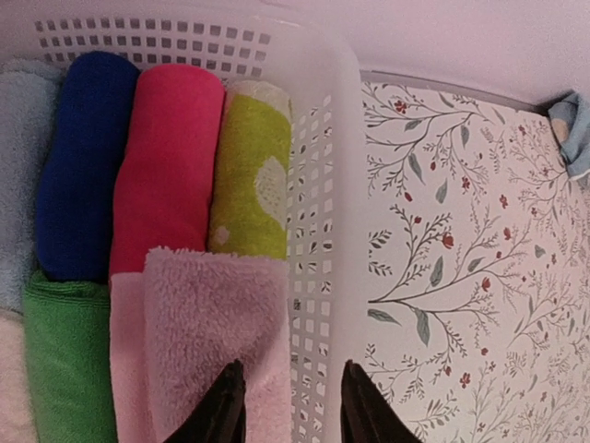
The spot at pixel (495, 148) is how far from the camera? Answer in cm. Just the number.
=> 34
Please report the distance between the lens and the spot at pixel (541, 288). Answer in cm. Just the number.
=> 32
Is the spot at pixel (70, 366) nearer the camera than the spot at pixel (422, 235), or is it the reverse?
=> spot at pixel (70, 366)
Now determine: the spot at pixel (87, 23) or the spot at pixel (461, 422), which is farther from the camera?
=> spot at pixel (461, 422)
